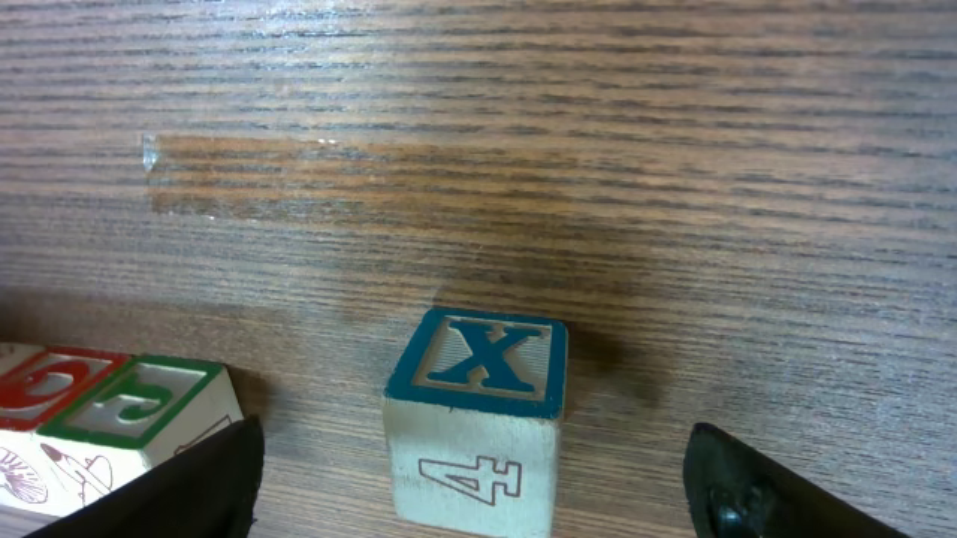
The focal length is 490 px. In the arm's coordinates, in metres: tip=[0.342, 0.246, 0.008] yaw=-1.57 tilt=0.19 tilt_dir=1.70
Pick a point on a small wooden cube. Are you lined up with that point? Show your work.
Small wooden cube: pixel (473, 404)
Where the gripper would land: (472, 445)
Error right in the picture ≈ 0.002 m
Error up in the picture ≈ 0.019 m
Picture right, in the arm's axes = (cos(yaw), sin(yaw)) = (cos(-1.57), sin(-1.57)) = (0.001, -1.000)
Picture up, in the arm's axes = (-sin(yaw), cos(yaw)) = (1.000, 0.001)
Move = error right × picture right + error up × picture up = 0.002 × (0.001, -1.000) + 0.019 × (1.000, 0.001) = (0.019, -0.002) m
Target = tip + move = (0.342, 0.246) + (0.019, -0.002) = (0.361, 0.244) m
Distance to move = √(0.019² + (-0.002)²) = 0.019 m
Lined up (within 0.02 m)? 0.019 < 0.02, so yes
